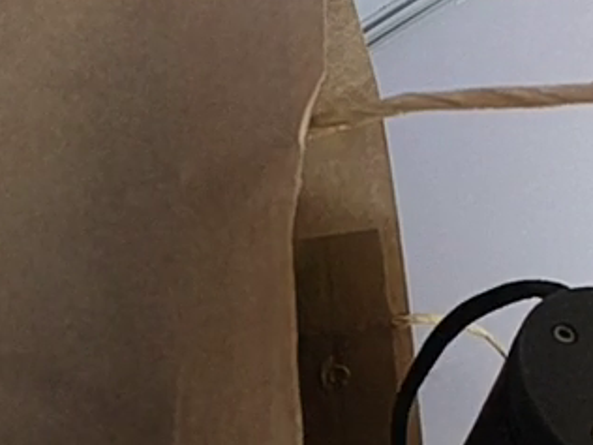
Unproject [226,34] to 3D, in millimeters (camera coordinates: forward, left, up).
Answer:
(123, 14, 38)

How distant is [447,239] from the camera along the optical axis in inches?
30.89

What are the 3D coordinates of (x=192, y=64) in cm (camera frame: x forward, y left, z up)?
(12.5, 2.1, 3.2)

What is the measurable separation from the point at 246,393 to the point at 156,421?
0.02m

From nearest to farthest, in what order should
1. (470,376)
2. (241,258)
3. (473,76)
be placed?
1. (241,258)
2. (470,376)
3. (473,76)

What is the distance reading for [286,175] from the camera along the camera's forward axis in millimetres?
106

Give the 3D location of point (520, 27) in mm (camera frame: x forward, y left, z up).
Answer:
(791, -297, 266)

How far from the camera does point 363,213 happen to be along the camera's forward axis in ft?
0.65

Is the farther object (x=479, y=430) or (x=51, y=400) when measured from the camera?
(x=479, y=430)

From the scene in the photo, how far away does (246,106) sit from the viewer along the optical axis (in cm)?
11.5

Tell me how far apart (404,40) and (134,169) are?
0.81 meters

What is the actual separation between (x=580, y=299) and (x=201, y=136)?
95 millimetres

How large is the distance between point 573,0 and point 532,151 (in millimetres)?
222

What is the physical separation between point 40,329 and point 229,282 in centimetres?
4.6

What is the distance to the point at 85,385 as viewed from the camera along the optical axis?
0.379ft

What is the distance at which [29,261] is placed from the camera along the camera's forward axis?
0.13 m

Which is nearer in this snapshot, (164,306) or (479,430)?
(164,306)

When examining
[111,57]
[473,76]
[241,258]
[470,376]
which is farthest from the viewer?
[473,76]

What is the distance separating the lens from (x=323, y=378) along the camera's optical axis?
0.636 feet

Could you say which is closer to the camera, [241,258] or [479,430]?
[241,258]

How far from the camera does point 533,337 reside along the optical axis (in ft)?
0.43

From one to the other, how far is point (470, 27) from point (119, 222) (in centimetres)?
80.0

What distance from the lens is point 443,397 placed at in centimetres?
74.3
